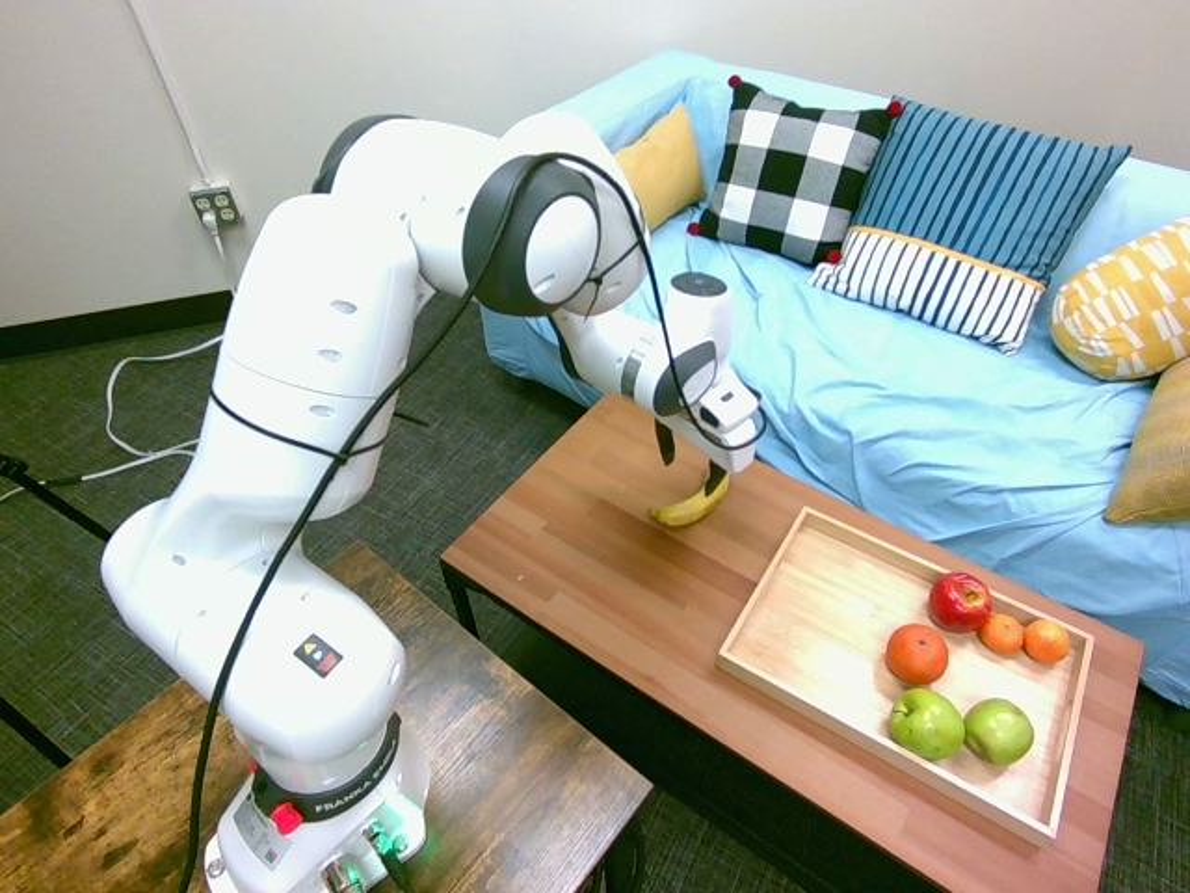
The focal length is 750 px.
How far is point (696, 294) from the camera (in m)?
0.868
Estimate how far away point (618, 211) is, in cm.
59.1
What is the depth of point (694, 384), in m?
0.870
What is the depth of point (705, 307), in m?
0.870
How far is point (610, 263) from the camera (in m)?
0.520
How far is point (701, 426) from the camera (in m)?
1.016
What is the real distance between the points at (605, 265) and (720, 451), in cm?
54.0
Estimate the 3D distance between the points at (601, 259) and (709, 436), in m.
0.544
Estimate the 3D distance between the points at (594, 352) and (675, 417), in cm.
21.3
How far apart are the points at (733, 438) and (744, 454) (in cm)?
4.0
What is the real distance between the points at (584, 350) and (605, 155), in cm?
33.6
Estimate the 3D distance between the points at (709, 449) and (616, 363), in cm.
22.2
